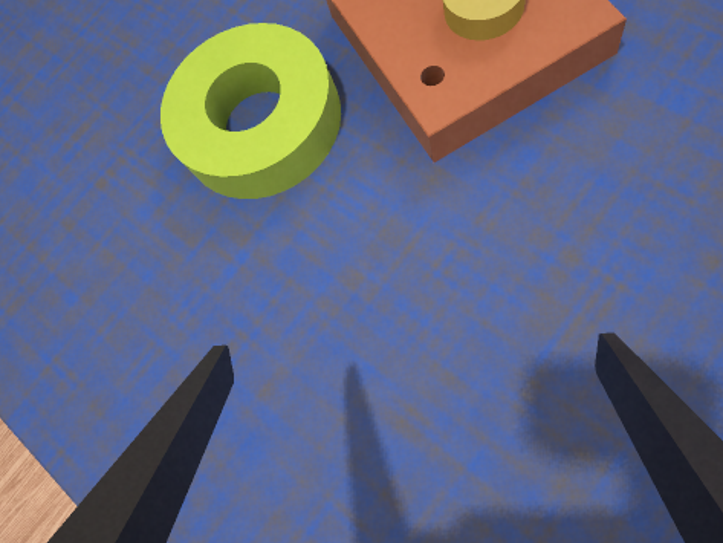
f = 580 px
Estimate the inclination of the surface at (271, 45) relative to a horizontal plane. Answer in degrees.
0

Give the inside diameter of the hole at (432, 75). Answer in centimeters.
0.9

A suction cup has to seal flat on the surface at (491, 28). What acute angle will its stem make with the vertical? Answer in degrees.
90

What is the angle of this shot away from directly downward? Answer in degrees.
24

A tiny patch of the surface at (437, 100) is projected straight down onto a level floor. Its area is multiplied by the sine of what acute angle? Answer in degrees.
90

